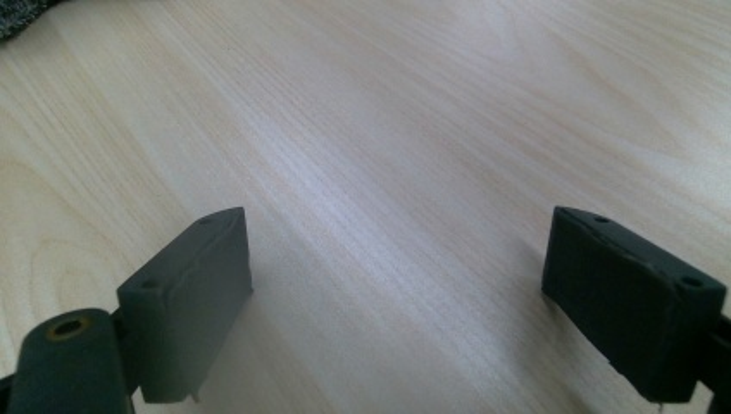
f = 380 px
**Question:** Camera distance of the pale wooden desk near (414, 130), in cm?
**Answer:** 12.8 centimetres.

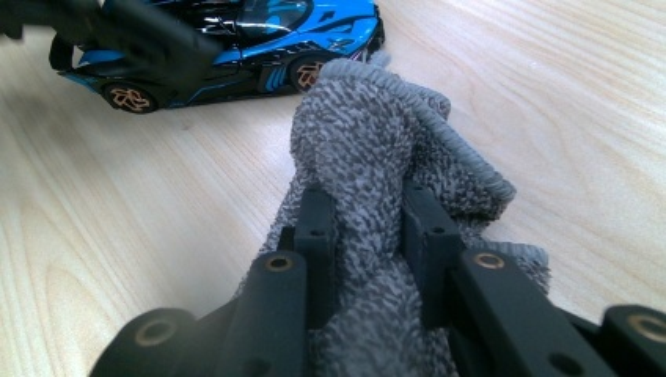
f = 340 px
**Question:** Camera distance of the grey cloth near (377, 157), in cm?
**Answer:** 8.7 centimetres.

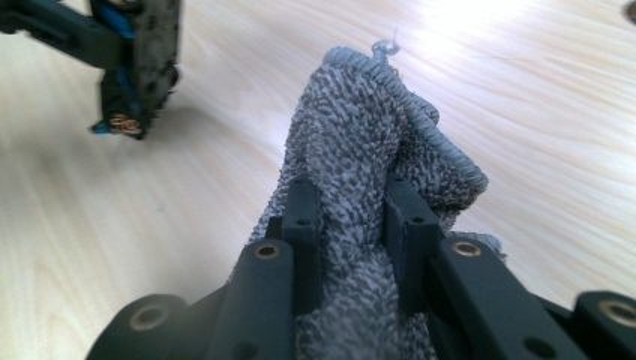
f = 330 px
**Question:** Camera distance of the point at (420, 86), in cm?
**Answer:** 24.1 centimetres.

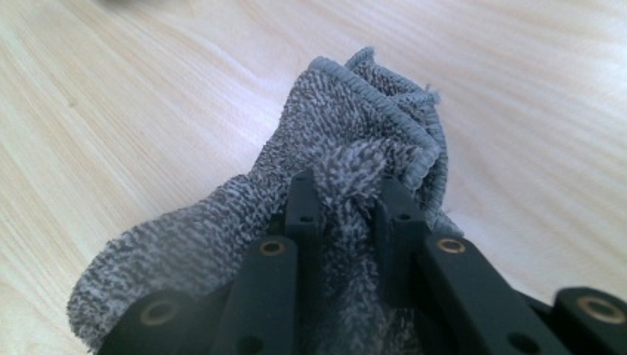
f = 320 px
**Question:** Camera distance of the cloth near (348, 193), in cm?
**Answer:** 9.5 centimetres.

